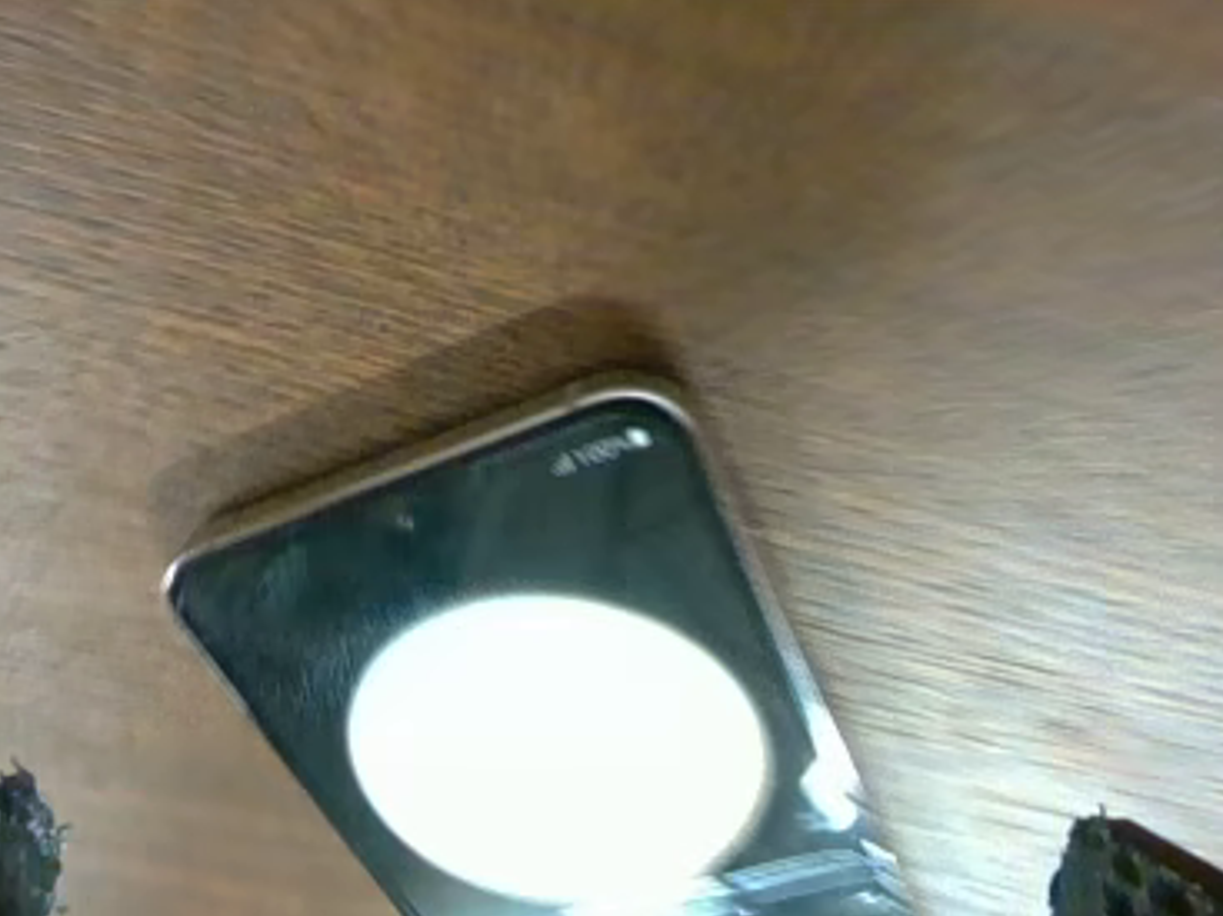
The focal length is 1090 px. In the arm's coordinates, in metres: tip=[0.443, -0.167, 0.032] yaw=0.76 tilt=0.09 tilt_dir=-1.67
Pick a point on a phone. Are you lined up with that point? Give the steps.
Phone: pixel (481, 617)
Spot straight below the gripper: (590, 614)
Error right in the picture: about -0.013 m
Error up in the picture: about -0.001 m
Picture right, in the arm's axes = (cos(yaw), sin(yaw)) = (cos(0.76), sin(0.76)) = (0.725, 0.689)
Picture up, in the arm's axes = (-sin(yaw), cos(yaw)) = (-0.689, 0.725)
Move = error right * picture right + error up * picture up = -0.013 * (0.725, 0.689) + (-0.001) * (-0.689, 0.725) = (-0.009, -0.010) m
Goal = tip + move = (0.443, -0.167) + (-0.009, -0.010) = (0.434, -0.177) m
Length of the move = sqrt((-0.009)^2 + (-0.010)^2) = 0.013 m
Lined up (within 0.02 m)? 0.013 < 0.02, so yes
